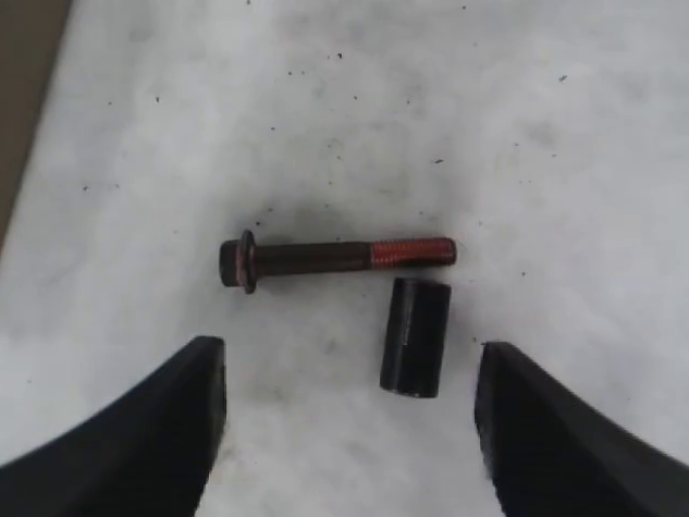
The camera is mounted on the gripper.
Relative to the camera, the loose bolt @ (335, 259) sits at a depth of 0.17 metres.
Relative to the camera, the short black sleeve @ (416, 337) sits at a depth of 0.16 metres.
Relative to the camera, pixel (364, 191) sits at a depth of 0.18 metres.
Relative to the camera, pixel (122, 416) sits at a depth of 0.08 metres.
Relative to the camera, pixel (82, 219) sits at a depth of 0.19 metres.
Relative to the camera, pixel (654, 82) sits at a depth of 0.18 metres.
